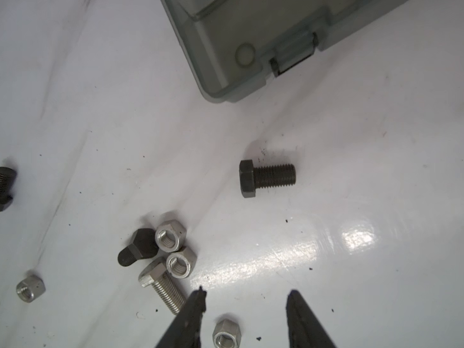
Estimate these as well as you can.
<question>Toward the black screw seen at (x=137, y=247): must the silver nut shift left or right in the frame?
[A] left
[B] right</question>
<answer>A</answer>
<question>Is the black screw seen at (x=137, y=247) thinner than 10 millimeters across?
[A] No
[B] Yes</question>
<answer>A</answer>
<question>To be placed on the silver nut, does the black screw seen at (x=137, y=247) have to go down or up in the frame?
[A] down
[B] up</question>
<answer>A</answer>
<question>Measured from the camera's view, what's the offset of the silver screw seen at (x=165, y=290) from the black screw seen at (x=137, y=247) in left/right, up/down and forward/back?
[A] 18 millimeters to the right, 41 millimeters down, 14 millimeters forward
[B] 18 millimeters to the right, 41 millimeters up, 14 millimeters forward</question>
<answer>A</answer>
